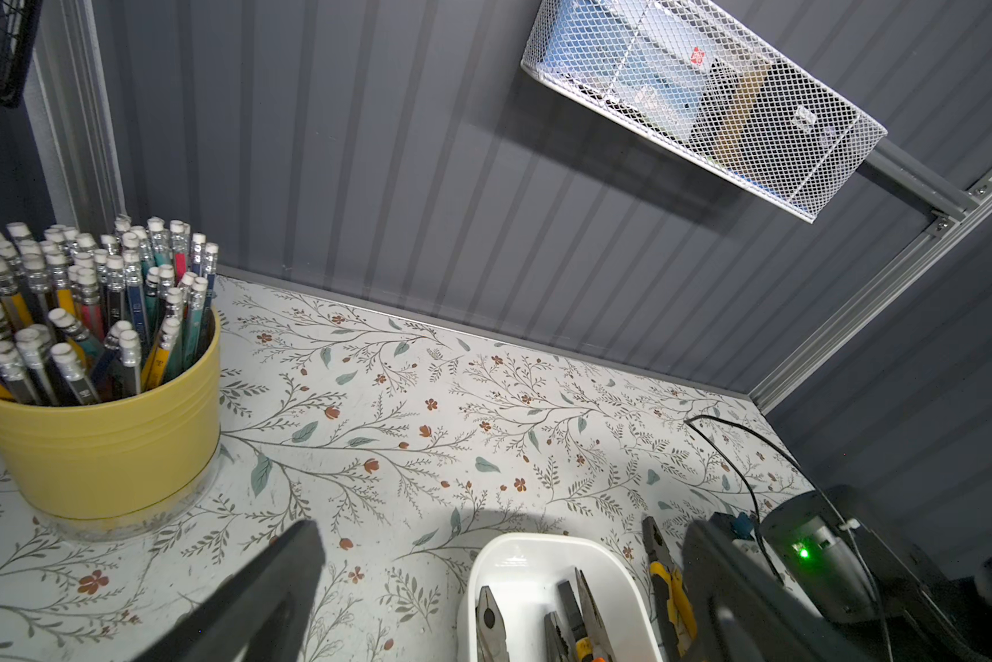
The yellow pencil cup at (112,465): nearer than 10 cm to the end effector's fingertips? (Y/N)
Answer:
N
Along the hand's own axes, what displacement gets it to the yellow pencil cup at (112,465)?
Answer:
left by 23.2 cm, down by 8.8 cm and forward by 10.7 cm
